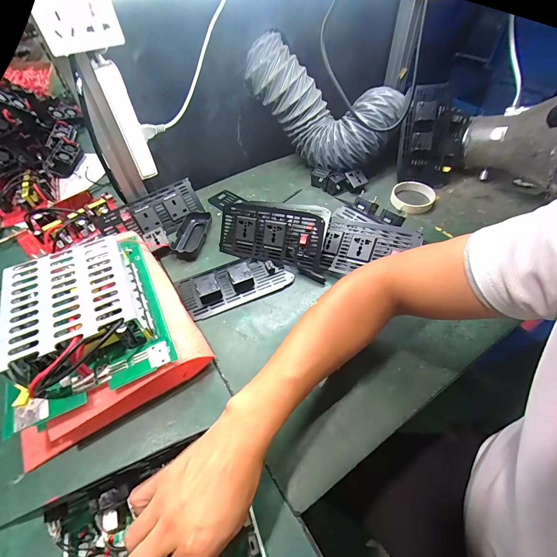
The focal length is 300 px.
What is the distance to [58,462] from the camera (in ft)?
1.123

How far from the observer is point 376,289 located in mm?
323

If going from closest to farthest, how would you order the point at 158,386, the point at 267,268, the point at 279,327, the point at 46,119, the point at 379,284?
1. the point at 379,284
2. the point at 158,386
3. the point at 279,327
4. the point at 267,268
5. the point at 46,119

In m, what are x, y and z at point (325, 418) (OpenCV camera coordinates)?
(0.058, 0.173, 0.366)

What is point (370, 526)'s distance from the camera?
485 millimetres

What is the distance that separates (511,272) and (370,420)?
0.744 ft

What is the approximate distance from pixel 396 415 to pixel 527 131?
1.822 feet

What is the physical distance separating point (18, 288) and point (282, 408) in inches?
13.97

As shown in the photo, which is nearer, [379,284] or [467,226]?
[379,284]

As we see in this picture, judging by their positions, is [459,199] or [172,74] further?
[459,199]

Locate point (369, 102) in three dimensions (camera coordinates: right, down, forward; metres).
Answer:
(0.180, -0.345, 0.584)

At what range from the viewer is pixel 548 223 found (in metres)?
0.230

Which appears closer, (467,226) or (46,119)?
(467,226)

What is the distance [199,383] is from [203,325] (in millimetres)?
85

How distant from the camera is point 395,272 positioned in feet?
1.069

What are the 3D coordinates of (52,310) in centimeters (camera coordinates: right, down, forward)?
(-26.3, 3.7, 34.6)

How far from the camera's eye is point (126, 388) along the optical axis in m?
0.349

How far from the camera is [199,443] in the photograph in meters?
0.270

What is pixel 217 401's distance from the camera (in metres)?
0.383

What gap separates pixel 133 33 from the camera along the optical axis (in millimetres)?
474

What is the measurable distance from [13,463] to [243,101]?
679mm

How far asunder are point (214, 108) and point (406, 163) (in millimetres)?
430

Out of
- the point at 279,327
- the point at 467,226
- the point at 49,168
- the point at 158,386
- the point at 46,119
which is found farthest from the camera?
the point at 46,119
